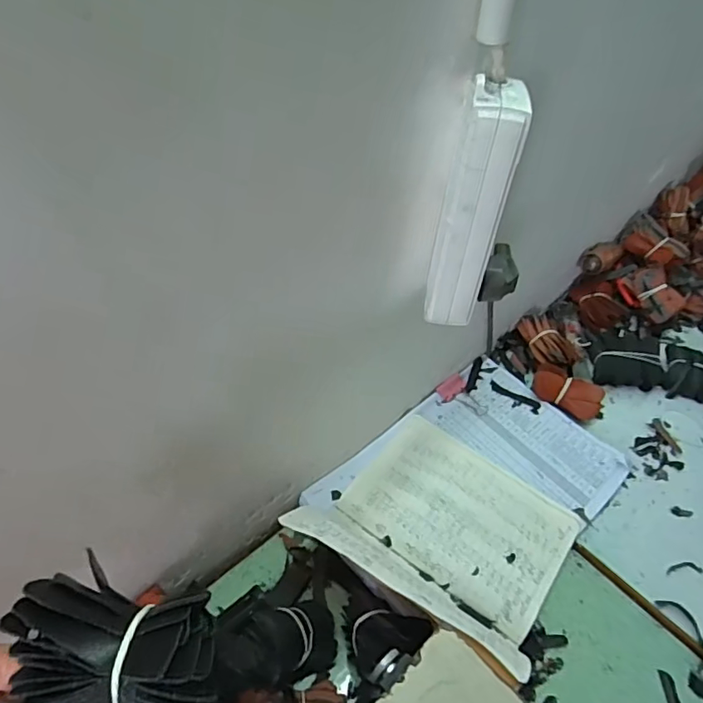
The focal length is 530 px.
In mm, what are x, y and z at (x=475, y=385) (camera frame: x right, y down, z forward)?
(152, 41, 646)

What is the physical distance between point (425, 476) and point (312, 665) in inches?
8.09

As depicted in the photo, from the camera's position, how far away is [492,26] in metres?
0.293

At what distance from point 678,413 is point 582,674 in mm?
342

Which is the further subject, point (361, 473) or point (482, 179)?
point (361, 473)

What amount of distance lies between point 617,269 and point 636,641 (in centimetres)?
48.9

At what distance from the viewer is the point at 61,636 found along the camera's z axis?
0.198 metres

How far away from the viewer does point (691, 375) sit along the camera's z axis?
66.8 cm

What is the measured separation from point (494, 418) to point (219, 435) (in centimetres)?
34.2

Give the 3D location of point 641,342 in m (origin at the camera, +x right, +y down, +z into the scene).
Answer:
(0.383, -0.012, 0.699)

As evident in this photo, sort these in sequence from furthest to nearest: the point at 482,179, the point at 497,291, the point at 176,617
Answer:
1. the point at 497,291
2. the point at 482,179
3. the point at 176,617

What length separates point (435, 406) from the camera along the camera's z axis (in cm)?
62.6

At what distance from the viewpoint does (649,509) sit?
562mm

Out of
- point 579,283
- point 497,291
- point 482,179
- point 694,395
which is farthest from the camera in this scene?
point 579,283

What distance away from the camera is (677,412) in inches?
25.56

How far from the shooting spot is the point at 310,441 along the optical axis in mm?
512

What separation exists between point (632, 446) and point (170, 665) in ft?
1.887

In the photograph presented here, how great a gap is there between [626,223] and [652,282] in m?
0.106

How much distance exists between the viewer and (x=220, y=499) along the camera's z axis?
1.465 feet

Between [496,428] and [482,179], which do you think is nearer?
[482,179]

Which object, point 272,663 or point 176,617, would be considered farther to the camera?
point 272,663

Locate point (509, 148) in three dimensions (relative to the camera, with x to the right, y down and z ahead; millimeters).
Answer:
(92, -118, 308)

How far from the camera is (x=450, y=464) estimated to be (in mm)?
570
